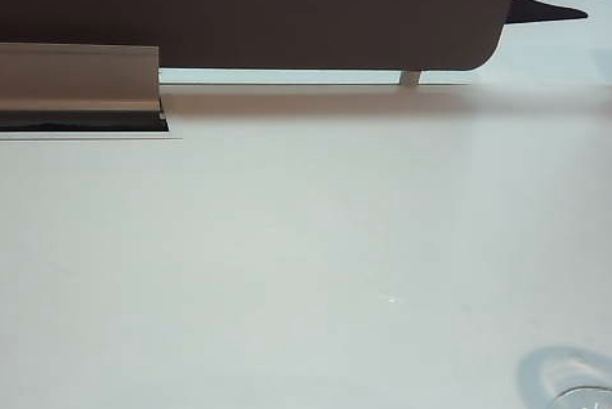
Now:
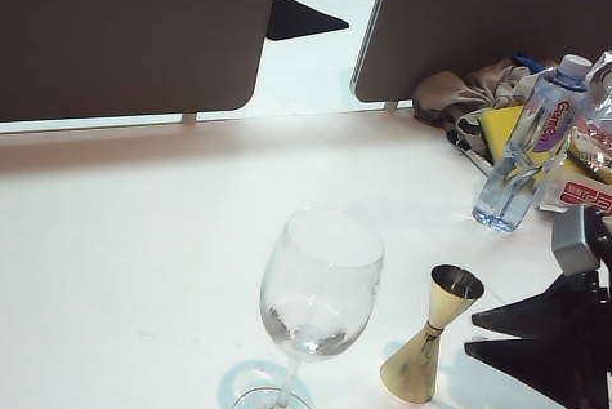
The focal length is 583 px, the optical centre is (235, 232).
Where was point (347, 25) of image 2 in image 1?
[584, 14]
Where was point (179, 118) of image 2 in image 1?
[398, 79]
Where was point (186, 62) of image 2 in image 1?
[418, 0]
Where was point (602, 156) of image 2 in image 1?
out of view
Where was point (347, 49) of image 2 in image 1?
[594, 33]
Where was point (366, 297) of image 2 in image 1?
out of view
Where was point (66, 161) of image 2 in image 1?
[268, 110]
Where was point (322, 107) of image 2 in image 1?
[580, 80]
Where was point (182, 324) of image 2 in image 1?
[440, 286]
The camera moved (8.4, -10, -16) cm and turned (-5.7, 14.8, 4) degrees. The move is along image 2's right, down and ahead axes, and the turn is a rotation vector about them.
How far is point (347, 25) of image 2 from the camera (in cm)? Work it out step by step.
Match in image 1: (584, 14)
Lens distortion: small
Without the rotation = (584, 14) rotated by (5.7, -14.8, -4) degrees = (397, -45)
Disparity in y = -45 − 25 = -70 px
Pixels from centre = -45 − 232 = -277 px
Depth = (focal length × move down − pixels from centre × move ahead) / disparity = (583 × (-10) − (-277) × (-16)) / (-70) = (-5830 − 4432) / (-70) = -10262 / (-70) = 146.6 cm
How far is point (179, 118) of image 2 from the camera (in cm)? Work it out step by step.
Match in image 1: (398, 79)
Lens distortion: small
Without the rotation = (398, 79) rotated by (5.7, -14.8, -4) degrees = (233, 16)
Disparity in y = 16 − 118 = -102 px
Pixels from centre = 16 − 232 = -216 px
Depth = (focal length × move down − pixels from centre × move ahead) / disparity = (583 × (-10) − (-216) × (-16)) / (-102) = (-5830 − 3456) / (-102) = -9286 / (-102) = 91.0 cm
